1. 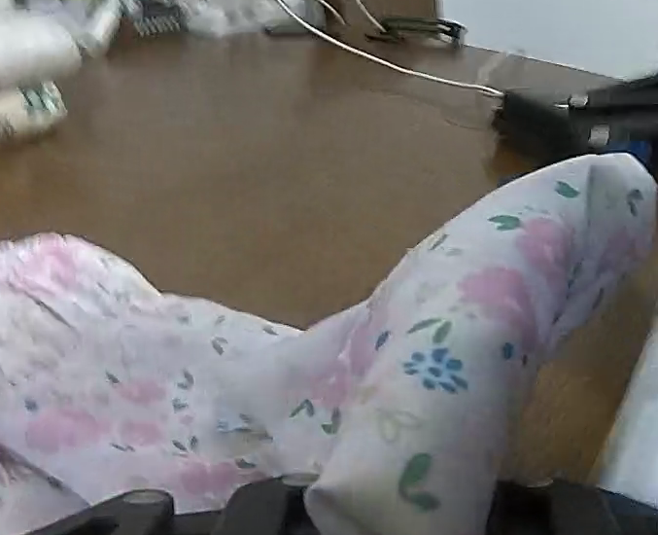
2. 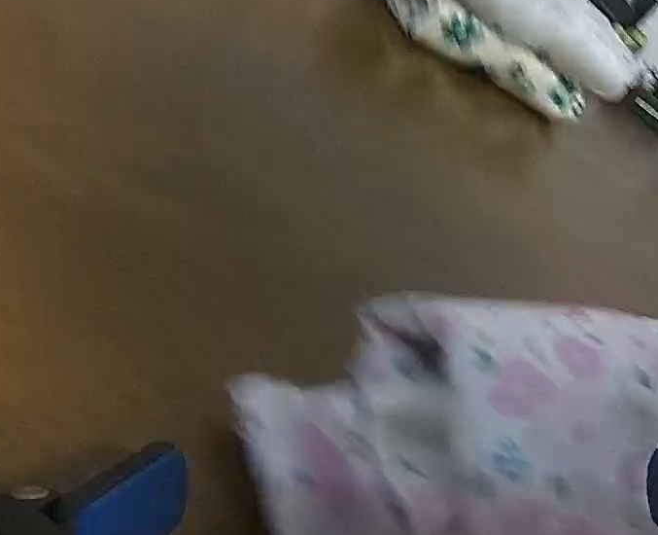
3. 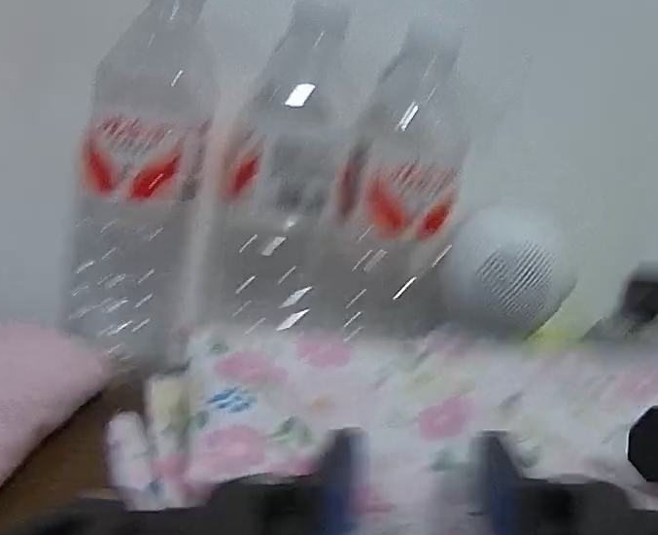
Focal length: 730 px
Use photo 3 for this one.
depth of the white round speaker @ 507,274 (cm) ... 40.6
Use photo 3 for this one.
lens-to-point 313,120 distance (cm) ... 38.9
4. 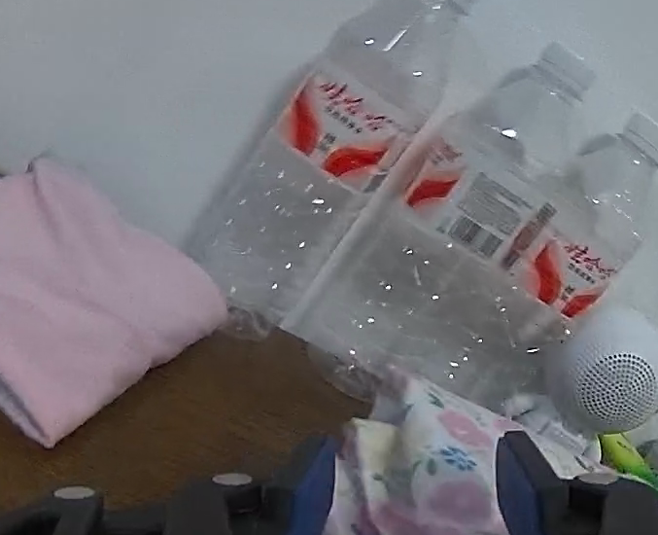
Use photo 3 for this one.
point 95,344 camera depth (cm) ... 39.1
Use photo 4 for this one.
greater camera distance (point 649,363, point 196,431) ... point 649,363
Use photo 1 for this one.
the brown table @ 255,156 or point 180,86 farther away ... point 180,86
